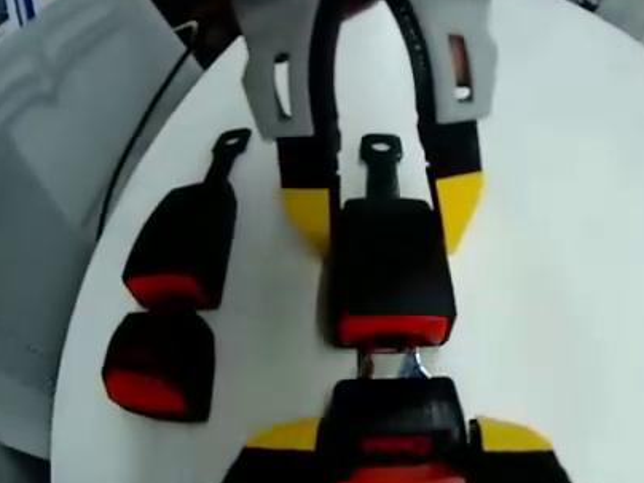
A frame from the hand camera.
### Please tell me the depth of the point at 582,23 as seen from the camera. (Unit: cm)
60.5 centimeters

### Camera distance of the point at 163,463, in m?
0.122 meters

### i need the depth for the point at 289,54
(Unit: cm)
11.4 centimeters

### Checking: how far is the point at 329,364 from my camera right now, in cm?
14.4 centimeters

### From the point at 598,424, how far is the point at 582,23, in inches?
42.5 inches

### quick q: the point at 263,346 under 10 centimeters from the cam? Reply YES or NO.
NO

